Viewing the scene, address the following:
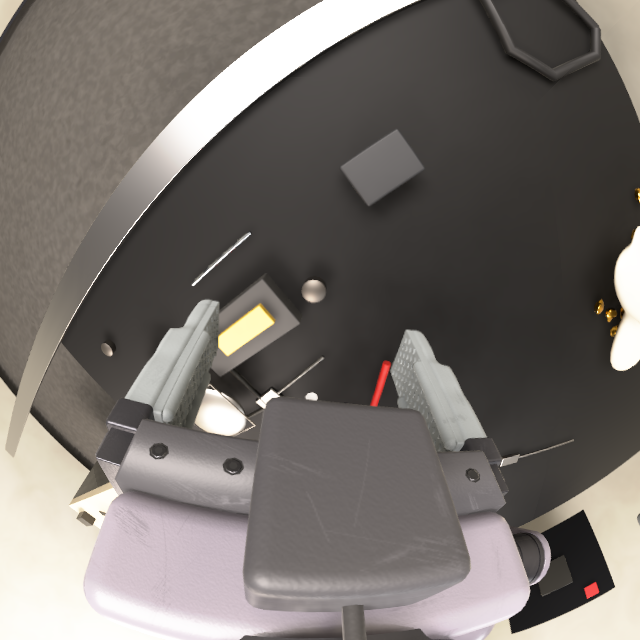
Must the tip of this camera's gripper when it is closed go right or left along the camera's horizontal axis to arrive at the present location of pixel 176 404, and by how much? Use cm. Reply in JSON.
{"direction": "left", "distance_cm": 4.0}

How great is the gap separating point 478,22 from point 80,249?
856 millimetres

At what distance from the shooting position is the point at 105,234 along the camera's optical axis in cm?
48.4

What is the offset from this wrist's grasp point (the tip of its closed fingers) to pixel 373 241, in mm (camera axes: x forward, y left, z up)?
(326, -91, 136)

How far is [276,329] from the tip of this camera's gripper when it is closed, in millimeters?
380

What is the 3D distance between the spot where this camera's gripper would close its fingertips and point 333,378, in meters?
0.467

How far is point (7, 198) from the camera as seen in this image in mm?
1102

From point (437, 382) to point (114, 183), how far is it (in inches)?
60.06

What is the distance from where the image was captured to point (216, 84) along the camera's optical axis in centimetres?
36.4

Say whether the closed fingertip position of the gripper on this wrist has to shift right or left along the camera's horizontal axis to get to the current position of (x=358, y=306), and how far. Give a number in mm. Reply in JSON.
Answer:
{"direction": "right", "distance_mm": 72}

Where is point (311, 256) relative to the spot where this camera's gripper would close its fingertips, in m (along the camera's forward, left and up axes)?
(0.344, 0.009, 0.114)

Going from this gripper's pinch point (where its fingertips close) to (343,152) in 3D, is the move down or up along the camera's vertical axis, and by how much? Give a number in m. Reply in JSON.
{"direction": "up", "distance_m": 0.264}

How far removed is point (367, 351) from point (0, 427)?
309.3 cm

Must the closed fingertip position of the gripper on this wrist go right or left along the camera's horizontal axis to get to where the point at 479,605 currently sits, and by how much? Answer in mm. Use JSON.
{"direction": "right", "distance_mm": 36}

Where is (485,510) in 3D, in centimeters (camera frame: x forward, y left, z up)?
(6.0, -4.2, -4.8)

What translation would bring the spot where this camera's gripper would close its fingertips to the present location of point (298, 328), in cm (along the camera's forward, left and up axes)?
(40.7, 3.4, -0.6)

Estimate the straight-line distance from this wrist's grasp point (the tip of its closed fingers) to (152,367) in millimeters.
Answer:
82

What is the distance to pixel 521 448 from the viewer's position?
0.697 meters

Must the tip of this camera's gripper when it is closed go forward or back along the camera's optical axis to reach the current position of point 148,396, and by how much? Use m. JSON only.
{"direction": "back", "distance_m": 0.074}

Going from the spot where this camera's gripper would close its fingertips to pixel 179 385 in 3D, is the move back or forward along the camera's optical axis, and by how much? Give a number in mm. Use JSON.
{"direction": "back", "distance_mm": 65}
